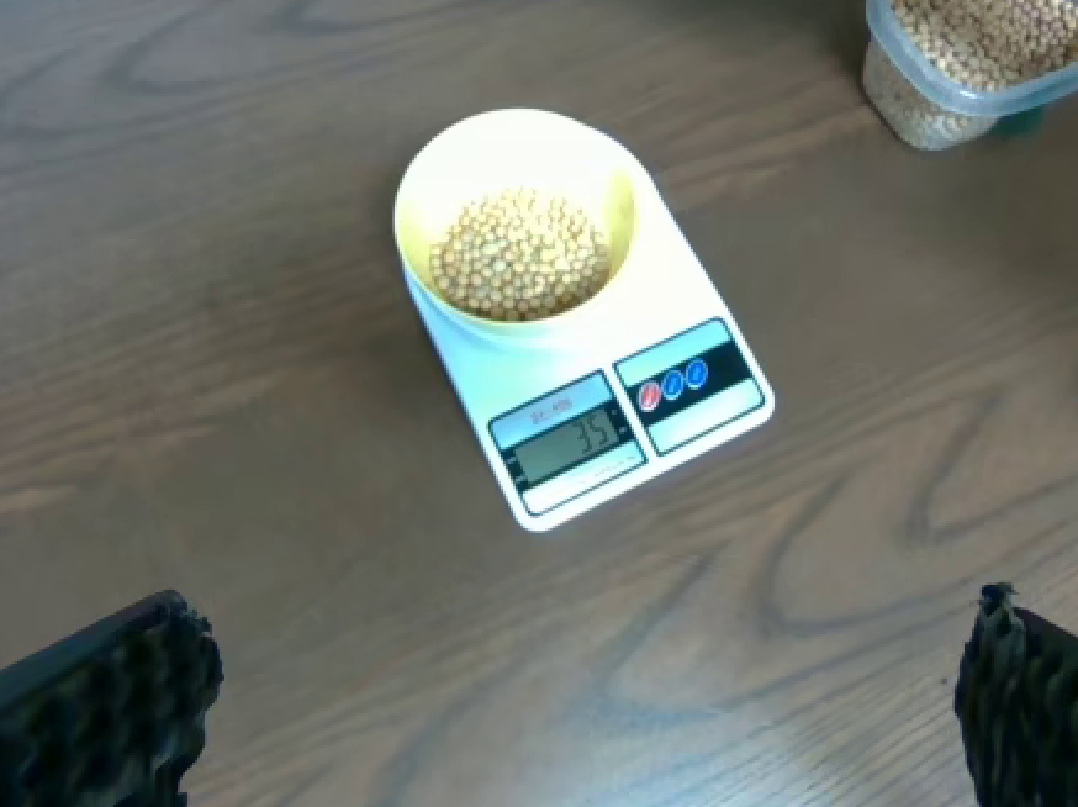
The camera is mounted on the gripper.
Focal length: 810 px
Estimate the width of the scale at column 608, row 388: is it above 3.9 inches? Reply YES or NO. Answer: YES
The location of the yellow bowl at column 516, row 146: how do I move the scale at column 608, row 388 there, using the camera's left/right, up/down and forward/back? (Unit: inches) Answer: left by 1.9 inches, up by 4.9 inches, back by 0.3 inches
